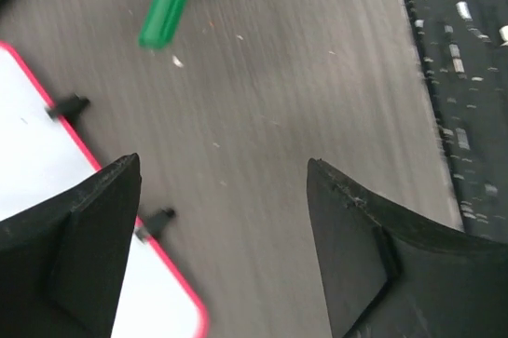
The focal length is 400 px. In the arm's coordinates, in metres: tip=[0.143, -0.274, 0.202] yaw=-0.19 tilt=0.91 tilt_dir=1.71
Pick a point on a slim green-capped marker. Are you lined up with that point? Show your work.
Slim green-capped marker: pixel (156, 35)
Spot straight below the gripper: (317, 134)
Error right in the picture ≈ -0.028 m
Error up in the picture ≈ 0.050 m
Picture right, in the arm's axes = (cos(yaw), sin(yaw)) = (cos(-0.19), sin(-0.19)) = (0.982, -0.189)
Picture up, in the arm's axes = (-sin(yaw), cos(yaw)) = (0.189, 0.982)
Move = error right * picture right + error up * picture up = -0.028 * (0.982, -0.189) + 0.050 * (0.189, 0.982) = (-0.018, 0.054) m
Goal = tip + move = (0.143, -0.274) + (-0.018, 0.054) = (0.125, -0.220) m
Distance to move = sqrt((-0.018)^2 + 0.054^2) = 0.057 m
Lined up (within 0.02 m)? 0.057 >= 0.02, so no
